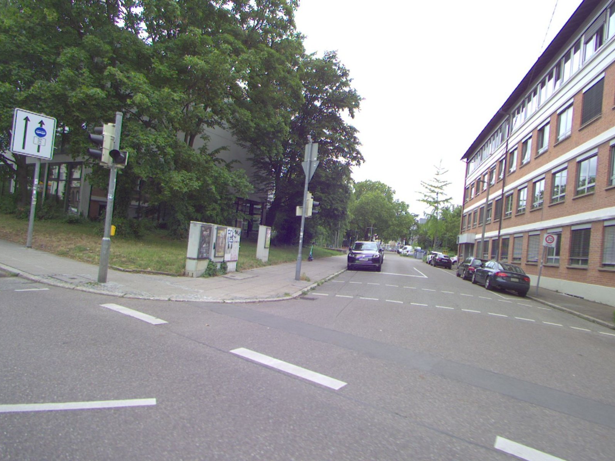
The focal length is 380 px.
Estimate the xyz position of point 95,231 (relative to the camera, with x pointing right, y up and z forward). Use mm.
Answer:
(-10242, -42, 18823)

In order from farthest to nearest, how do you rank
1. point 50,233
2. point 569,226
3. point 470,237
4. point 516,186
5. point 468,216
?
1. point 468,216
2. point 470,237
3. point 516,186
4. point 569,226
5. point 50,233

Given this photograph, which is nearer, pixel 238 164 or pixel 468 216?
pixel 238 164

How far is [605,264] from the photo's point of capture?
1709cm

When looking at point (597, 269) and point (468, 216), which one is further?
point (468, 216)

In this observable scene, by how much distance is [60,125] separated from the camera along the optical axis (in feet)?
45.0

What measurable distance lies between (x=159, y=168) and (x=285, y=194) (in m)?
17.4

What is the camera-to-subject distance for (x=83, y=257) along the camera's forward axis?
11.0 metres

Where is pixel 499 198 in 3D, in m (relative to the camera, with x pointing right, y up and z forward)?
(18.03, 2.84, 34.93)

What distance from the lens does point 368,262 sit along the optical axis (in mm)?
21093

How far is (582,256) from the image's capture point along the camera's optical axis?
19219 mm

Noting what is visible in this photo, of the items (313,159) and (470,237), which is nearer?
(313,159)

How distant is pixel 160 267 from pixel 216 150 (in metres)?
20.4

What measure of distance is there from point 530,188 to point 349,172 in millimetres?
13383

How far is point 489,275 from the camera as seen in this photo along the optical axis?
18220mm

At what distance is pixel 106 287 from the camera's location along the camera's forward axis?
7685 mm

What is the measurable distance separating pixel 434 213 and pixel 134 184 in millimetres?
42789

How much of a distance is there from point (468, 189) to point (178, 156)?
144 ft

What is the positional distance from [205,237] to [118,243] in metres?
5.76

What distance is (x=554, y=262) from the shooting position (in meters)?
22.3

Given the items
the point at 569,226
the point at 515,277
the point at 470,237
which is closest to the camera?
the point at 515,277

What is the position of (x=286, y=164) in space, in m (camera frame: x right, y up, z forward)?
(-1.65, 5.01, 30.29)

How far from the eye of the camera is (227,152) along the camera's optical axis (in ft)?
106
